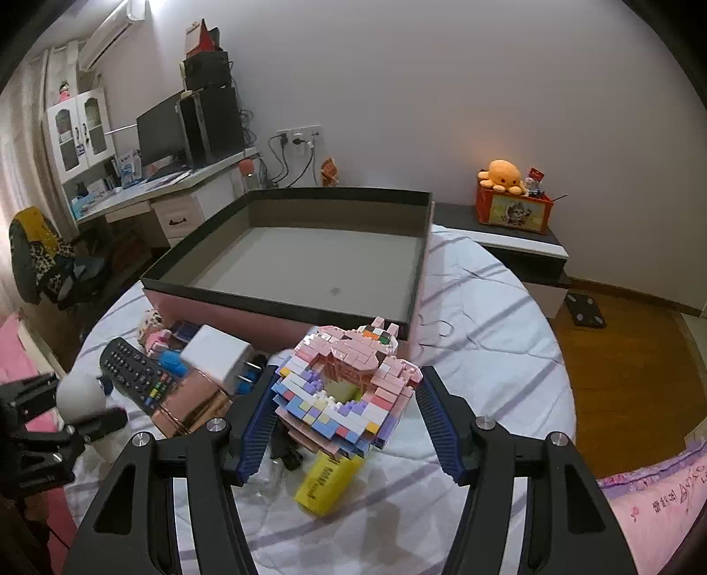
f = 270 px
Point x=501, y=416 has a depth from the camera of 15.4 centimeters.
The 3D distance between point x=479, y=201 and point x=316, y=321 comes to 116.8 centimeters.
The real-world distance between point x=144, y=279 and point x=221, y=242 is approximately 14.1 centimeters.
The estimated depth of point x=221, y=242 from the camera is 35.2 centimeters.
